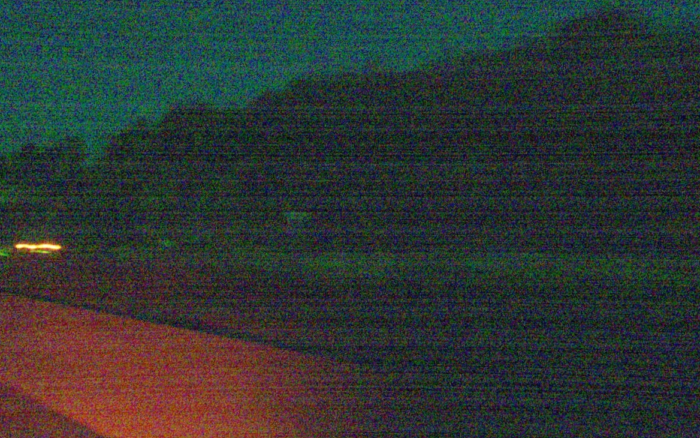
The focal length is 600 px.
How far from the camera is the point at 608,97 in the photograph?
27.9 meters

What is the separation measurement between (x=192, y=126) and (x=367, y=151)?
2641 cm

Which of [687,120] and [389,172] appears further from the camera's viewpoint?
[389,172]

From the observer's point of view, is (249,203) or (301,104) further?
(301,104)

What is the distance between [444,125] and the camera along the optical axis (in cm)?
3915

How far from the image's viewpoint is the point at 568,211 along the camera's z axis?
2711cm

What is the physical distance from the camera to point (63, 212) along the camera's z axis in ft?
235

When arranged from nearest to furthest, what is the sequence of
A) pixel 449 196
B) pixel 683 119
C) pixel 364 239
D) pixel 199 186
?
pixel 683 119 < pixel 449 196 < pixel 364 239 < pixel 199 186

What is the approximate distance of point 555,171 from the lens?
28467 mm

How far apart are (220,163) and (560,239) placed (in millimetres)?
35396

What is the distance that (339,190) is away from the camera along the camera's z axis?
123 feet

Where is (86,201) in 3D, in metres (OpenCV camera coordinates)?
(-27.94, -1.78, 64.61)

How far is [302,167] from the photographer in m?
45.2

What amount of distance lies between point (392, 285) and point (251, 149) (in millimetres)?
48453

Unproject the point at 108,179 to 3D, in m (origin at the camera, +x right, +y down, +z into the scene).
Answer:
(-27.79, -4.46, 70.12)

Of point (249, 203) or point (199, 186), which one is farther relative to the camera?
point (199, 186)

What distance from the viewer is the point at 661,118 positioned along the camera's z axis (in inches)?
1058

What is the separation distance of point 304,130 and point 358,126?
7906mm

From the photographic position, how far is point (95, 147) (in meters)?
78.4

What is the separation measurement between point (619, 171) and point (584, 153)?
1.84 m

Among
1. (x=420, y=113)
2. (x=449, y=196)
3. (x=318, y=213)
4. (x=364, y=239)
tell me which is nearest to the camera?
(x=449, y=196)

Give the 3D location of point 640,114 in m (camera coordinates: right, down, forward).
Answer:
(13.06, -4.56, 26.35)

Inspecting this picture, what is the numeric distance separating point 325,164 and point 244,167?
28.6 feet
